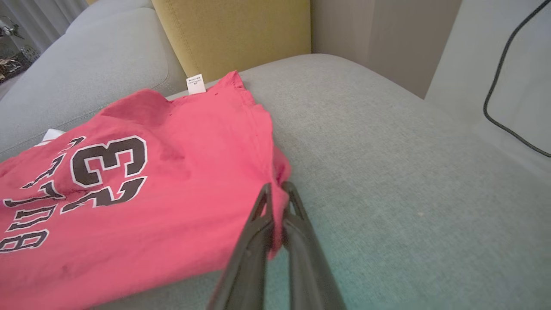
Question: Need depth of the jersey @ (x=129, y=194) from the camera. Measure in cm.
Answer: approx. 19.1 centimetres

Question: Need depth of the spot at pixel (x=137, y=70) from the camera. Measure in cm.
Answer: approx. 51.1 centimetres

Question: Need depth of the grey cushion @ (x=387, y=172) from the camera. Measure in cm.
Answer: approx. 19.7 centimetres

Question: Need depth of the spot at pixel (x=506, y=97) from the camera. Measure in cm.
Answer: approx. 39.6 centimetres

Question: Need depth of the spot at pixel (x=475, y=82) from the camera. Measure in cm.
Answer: approx. 45.9 centimetres

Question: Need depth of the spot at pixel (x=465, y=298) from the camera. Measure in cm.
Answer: approx. 13.4 centimetres

